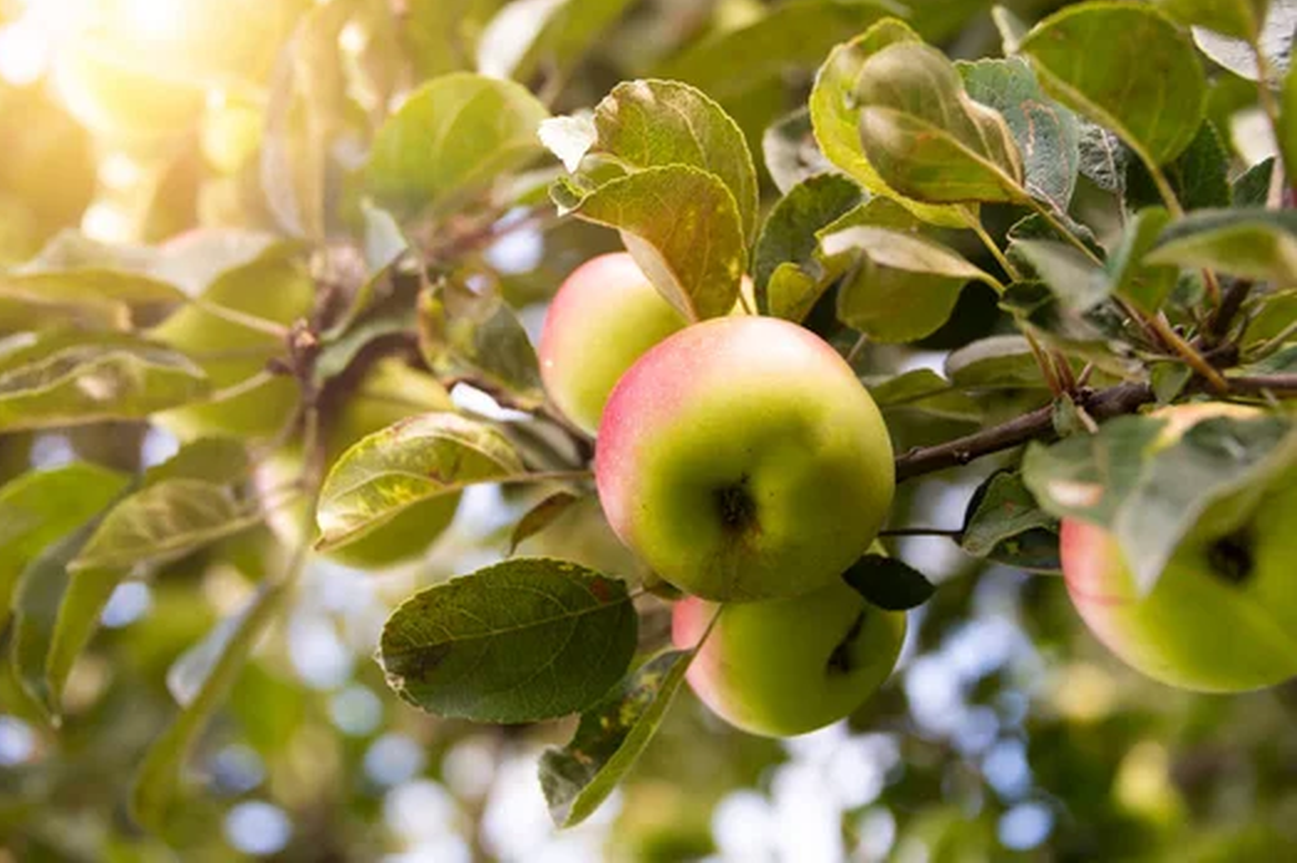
Width of the apple near (745, 460) please.
Around 6.3 centimeters
Tell which is farther away: the apple near (745, 460) or the green leaf near (127, 269).
The green leaf
